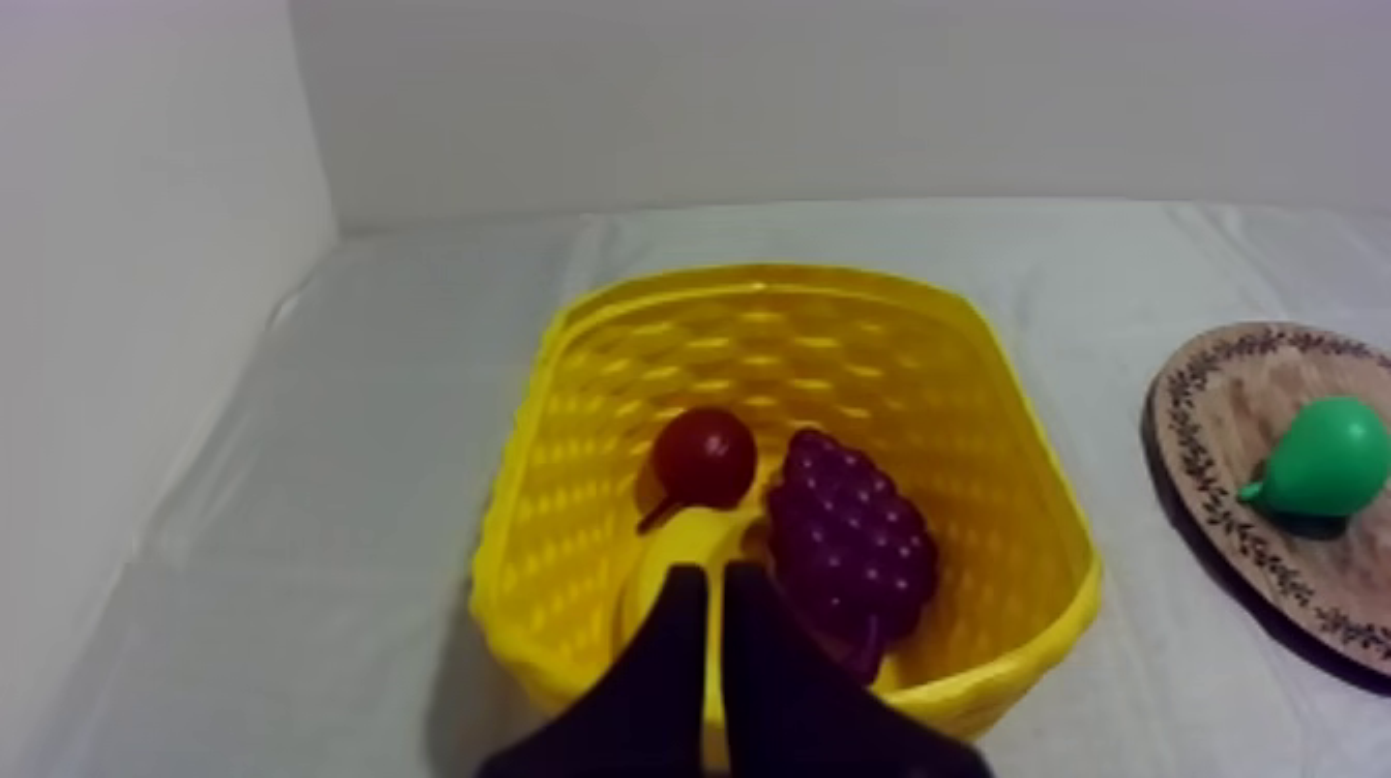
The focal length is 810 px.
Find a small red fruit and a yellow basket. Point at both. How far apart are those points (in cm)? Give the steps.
Small red fruit: at (704, 456), depth ≈ 35.8 cm
Yellow basket: at (568, 518), depth ≈ 31.2 cm
Offset across the image ≈ 5.8 cm
Depth offset = 35.8 - 31.2 = 4.6 cm
Straight-line distance = √(offset across the image² + depth offset²) = √(5.8² + 4.6²) = 7.4 cm
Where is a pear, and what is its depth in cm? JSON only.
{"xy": [1315, 456], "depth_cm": 32.0}
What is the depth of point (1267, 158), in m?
0.66
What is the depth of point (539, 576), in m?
0.27
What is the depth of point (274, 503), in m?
0.42
